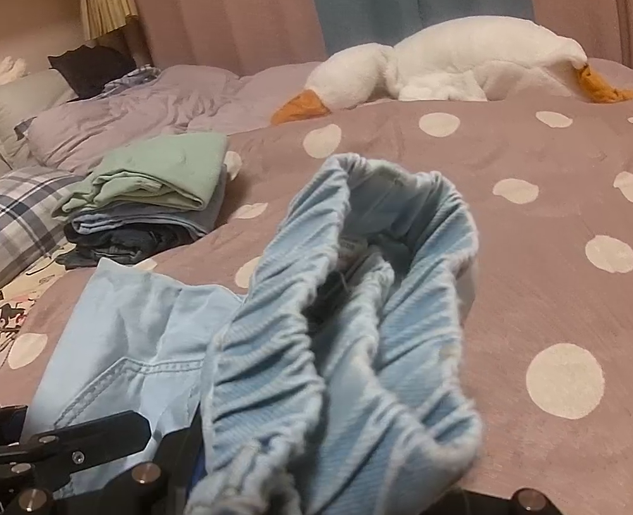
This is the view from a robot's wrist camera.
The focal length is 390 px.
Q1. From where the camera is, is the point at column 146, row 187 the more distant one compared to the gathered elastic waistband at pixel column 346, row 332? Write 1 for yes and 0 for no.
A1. 1

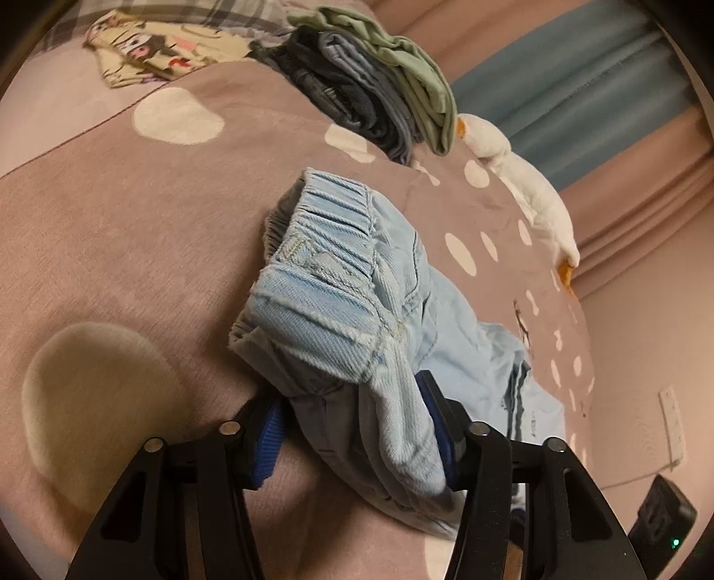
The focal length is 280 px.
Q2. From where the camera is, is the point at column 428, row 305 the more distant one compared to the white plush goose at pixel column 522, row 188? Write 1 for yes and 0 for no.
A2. 0

